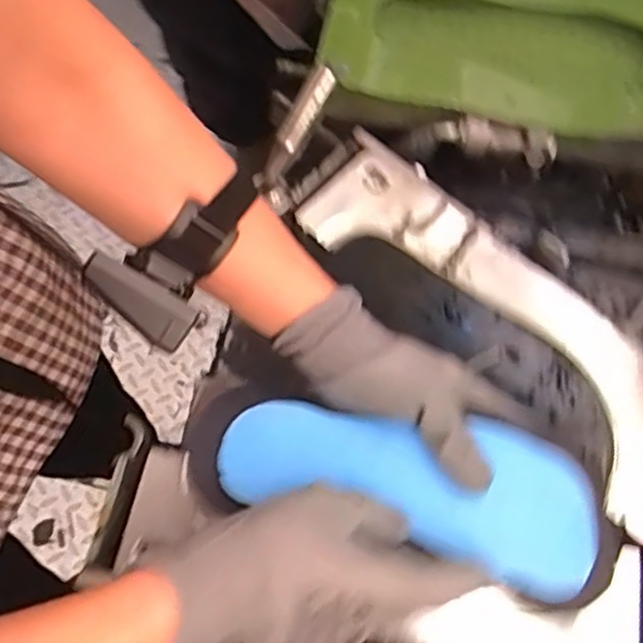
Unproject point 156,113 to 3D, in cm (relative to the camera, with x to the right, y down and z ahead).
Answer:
(-8.8, -11.3, 35.6)

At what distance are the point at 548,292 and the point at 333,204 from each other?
0.179 m

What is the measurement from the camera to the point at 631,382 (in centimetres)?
46.6

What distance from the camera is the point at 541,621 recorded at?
419 mm

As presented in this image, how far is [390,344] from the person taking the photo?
1.387 feet

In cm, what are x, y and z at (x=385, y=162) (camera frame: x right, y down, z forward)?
(5.3, -13.2, 53.8)

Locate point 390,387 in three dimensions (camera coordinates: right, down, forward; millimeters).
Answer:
(44, 41, 415)

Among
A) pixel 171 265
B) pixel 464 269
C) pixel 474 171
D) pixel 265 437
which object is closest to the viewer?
pixel 171 265

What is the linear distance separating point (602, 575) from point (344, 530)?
0.189 meters

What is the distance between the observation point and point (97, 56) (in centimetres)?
33.1

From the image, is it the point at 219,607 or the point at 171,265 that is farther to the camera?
the point at 171,265

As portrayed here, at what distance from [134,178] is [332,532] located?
22.1cm

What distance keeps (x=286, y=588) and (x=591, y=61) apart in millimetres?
493

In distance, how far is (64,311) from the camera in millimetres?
576

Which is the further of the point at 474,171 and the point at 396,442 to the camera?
the point at 474,171

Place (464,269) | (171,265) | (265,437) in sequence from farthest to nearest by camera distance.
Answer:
(464,269) → (265,437) → (171,265)

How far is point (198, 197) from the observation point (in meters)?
0.378

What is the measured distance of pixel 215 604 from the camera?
0.347 meters

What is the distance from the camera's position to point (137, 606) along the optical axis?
32.9cm

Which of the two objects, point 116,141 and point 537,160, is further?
point 537,160

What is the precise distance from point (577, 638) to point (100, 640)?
286 mm

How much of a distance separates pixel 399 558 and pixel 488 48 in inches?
17.72

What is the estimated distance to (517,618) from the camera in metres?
0.417
